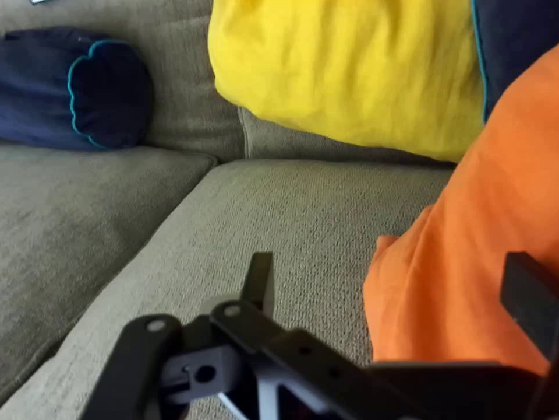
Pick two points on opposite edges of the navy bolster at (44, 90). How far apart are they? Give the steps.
Actual span ≈ 17.9 cm
Edges: (44, 28), (44, 146)
Apparent span = 146 - 28 = 118 px
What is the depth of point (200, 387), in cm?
11.3
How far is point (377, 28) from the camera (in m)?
0.362
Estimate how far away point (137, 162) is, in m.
0.618
